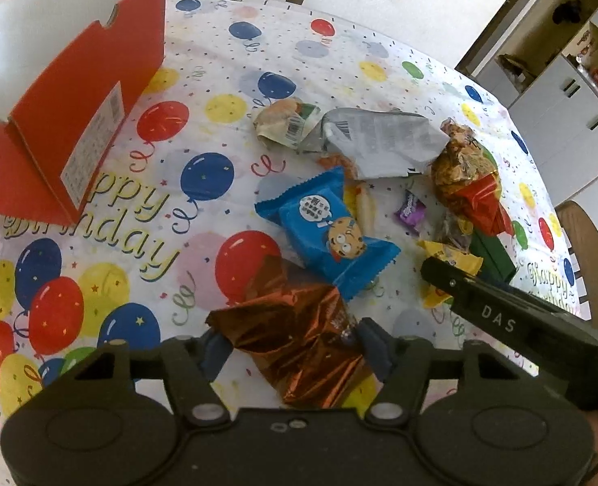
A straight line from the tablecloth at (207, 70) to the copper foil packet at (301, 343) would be 28 centimetres long.
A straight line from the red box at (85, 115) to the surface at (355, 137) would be 20 centimetres long.
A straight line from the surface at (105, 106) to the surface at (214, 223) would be 12 centimetres long.
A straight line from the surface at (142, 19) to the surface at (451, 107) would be 41 centimetres long.
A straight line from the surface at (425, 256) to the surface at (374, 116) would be 12 centimetres long.
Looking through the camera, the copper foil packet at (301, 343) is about 12 centimetres away.
